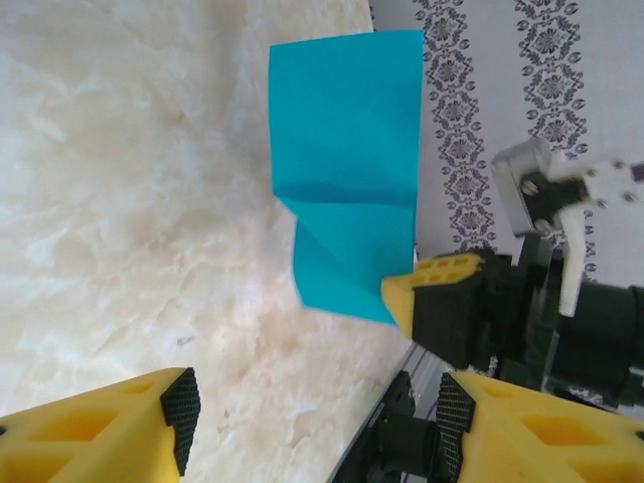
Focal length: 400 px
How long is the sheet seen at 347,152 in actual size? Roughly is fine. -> 182 mm
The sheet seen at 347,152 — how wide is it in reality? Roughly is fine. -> 95 mm
